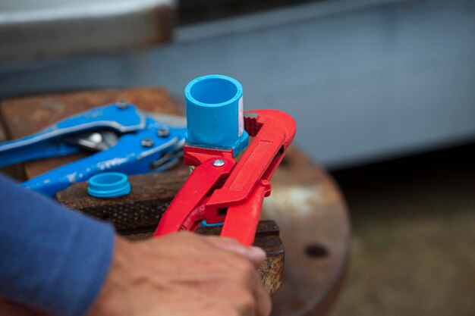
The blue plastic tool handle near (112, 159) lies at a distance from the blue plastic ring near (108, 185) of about 5 cm.
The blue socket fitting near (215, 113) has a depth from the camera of 62 cm.
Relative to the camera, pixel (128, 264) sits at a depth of 52 cm.
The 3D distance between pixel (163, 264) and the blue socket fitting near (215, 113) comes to 13 cm.
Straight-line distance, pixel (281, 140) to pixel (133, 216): 12 cm.
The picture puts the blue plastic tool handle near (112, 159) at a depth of 73 cm.
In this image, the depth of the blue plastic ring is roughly 68 cm.
